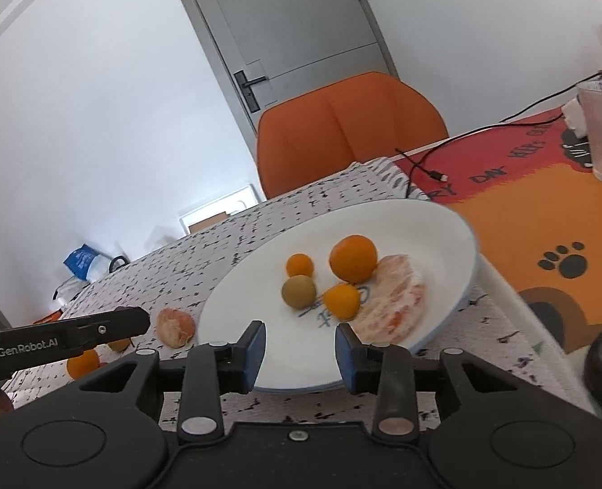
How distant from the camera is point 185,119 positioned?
163.4cm

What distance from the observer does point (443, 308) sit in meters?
0.16

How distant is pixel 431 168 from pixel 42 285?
266.5 centimetres

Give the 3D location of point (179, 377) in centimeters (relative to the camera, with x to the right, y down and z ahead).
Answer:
(-3.4, 3.7, 8.4)

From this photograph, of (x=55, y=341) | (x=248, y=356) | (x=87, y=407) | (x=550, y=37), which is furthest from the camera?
(x=550, y=37)

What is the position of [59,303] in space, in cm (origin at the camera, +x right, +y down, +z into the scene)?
(-162.1, 38.7, 179.9)

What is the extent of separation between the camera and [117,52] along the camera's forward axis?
4.689 ft

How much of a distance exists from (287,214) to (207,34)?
59.19 inches

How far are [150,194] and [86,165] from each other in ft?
1.57

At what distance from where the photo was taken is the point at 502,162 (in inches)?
14.63

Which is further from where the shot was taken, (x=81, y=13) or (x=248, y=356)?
(x=81, y=13)

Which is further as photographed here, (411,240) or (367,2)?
(367,2)

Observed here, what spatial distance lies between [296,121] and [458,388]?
31.68 inches

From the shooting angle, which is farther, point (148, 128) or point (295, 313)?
point (148, 128)

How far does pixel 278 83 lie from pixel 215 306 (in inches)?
62.62

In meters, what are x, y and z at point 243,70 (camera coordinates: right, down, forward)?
(-0.296, -0.893, 1.544)

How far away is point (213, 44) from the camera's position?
147.2cm

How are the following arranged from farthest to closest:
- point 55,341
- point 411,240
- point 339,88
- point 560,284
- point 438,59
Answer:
point 438,59 → point 339,88 → point 411,240 → point 560,284 → point 55,341

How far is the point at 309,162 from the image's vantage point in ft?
2.58

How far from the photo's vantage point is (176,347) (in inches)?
11.34

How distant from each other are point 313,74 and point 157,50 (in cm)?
85.2

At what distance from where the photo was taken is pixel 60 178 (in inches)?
66.55

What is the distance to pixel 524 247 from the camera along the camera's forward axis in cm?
22.4
